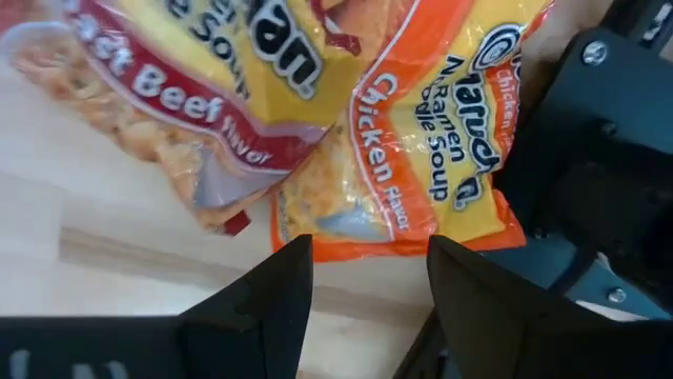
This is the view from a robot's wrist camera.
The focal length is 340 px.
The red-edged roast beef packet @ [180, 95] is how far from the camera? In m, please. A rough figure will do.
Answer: Around 0.11 m.
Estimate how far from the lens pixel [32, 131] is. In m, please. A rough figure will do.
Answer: Its depth is about 0.15 m.
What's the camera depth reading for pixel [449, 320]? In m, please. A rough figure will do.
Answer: Close to 0.09 m.
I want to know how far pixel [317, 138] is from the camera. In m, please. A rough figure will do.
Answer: Its depth is about 0.12 m.
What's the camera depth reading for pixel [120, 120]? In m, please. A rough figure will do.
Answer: 0.12 m from the camera.
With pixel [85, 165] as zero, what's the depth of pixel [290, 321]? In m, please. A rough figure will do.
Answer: Close to -0.08 m.
